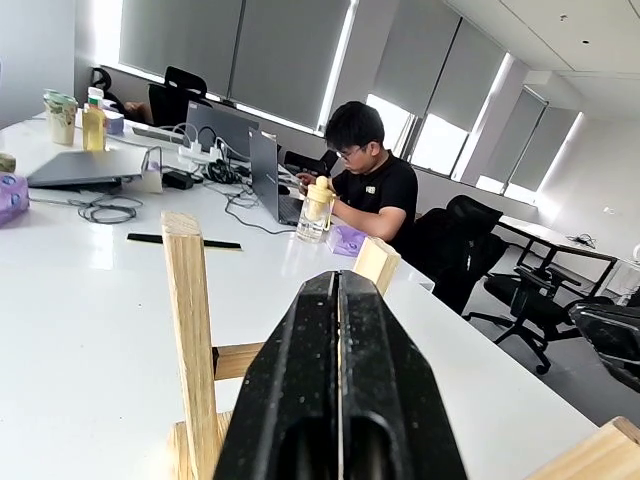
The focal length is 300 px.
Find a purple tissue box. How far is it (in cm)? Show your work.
Pixel: (14, 192)
Opposite edges: (14, 175), (14, 217)
Span in pixels = 217 − 175 = 42 px
Physical span ≈ 6.9 cm
Distance = focal length × physical span / span in pixels = 300 × 6.9 / 42 = 49.3 cm
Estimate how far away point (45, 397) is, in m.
0.267
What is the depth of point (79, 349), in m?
0.320
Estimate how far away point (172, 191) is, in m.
0.782
